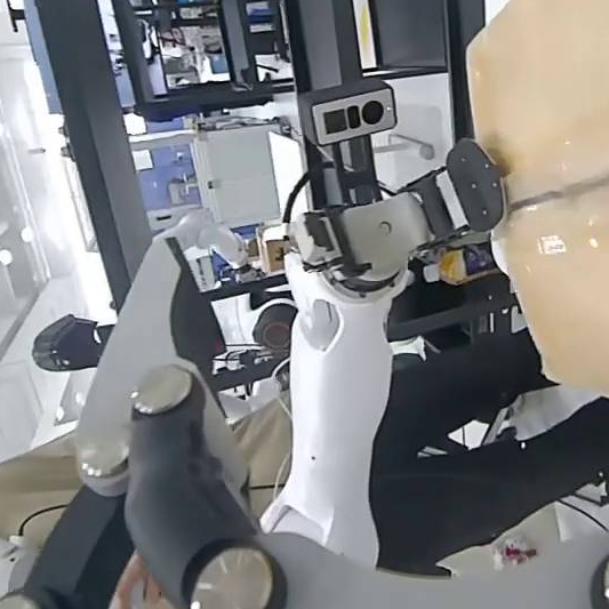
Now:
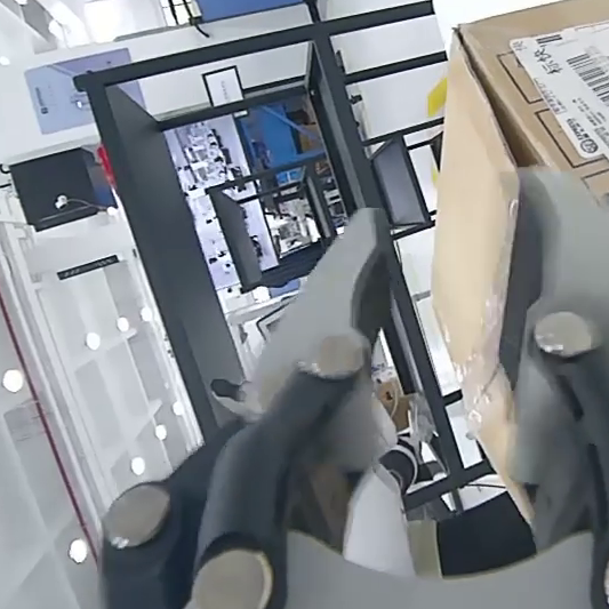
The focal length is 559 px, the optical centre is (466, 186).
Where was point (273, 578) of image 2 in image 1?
on the gripper
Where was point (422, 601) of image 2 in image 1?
on the gripper
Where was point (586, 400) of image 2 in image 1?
on the gripper
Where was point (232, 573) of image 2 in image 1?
on the gripper
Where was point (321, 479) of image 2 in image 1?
on the gripper
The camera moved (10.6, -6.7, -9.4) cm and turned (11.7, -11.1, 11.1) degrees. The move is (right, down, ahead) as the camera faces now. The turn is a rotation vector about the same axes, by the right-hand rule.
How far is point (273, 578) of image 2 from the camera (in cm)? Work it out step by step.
Same point in image 1: it moves with the camera, so can't triangulate
Depth: about 5.7 cm
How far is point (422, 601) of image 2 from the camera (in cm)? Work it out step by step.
Same point in image 1: it moves with the camera, so can't triangulate
Depth: about 5.7 cm
